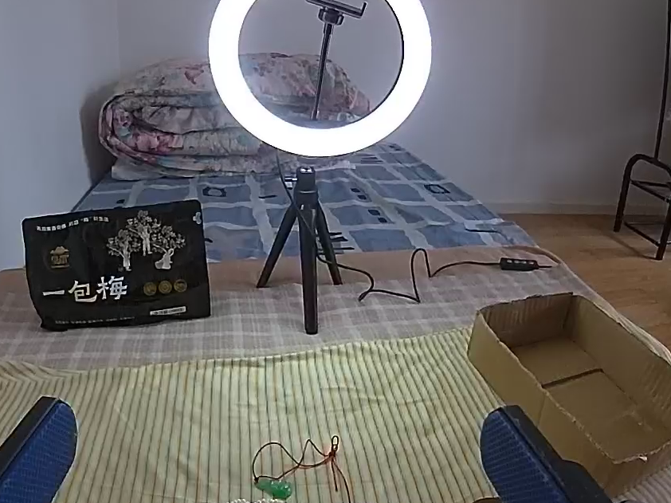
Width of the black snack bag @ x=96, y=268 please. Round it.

15 cm

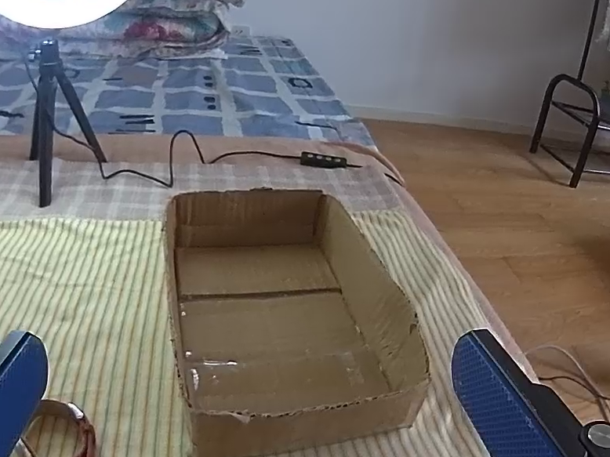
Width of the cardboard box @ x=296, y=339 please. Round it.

19 cm

